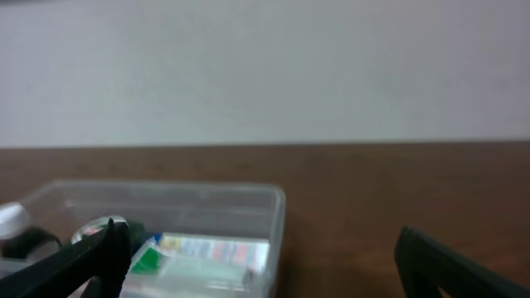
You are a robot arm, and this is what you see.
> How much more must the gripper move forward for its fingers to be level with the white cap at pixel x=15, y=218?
14.3 centimetres forward.
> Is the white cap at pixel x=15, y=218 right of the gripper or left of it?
It's left for the white cap at pixel x=15, y=218.
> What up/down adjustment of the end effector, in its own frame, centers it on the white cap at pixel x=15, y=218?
Move 10.7 centimetres down.
